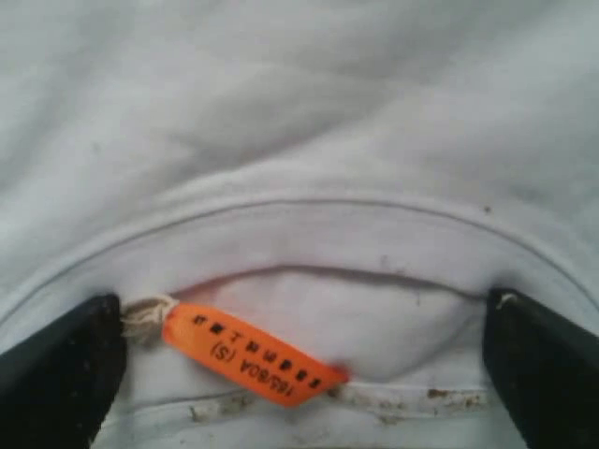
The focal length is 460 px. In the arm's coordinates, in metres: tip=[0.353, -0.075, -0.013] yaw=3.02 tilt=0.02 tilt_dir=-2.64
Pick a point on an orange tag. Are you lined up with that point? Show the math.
Orange tag: pixel (248, 354)
Where the gripper would land: (303, 323)
Offset right in the picture ≈ -0.014 m
Offset up in the picture ≈ -0.002 m
Picture right, in the arm's axes = (cos(yaw), sin(yaw)) = (cos(3.02), sin(3.02)) = (-0.993, 0.121)
Picture up, in the arm's axes = (-sin(yaw), cos(yaw)) = (-0.121, -0.993)
Move = offset right · picture right + offset up · picture up = -0.014 · (-0.993, 0.121) + (-0.002) · (-0.121, -0.993) = (0.014, 0.000) m
New position = tip + move = (0.353, -0.075) + (0.014, 0.000) = (0.367, -0.075) m
Distance to move = √(0.014² + 0.000²) = 0.014 m
Lined up (within 0.02 m)? 0.014 < 0.02, so yes
